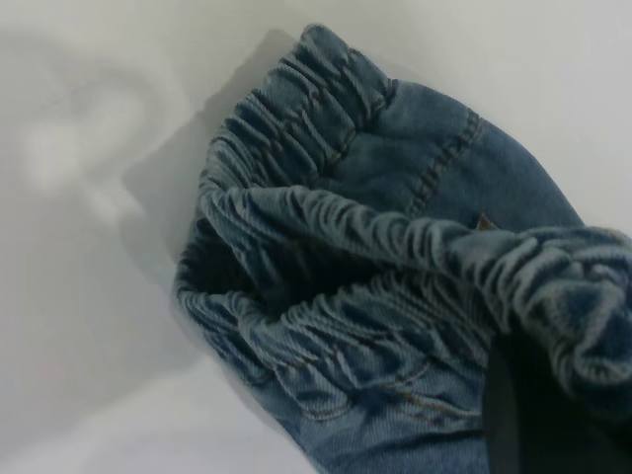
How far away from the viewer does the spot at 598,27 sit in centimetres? 33.6 cm
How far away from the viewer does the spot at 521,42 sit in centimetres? 30.5 cm
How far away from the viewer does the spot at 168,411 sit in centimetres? 22.4 cm
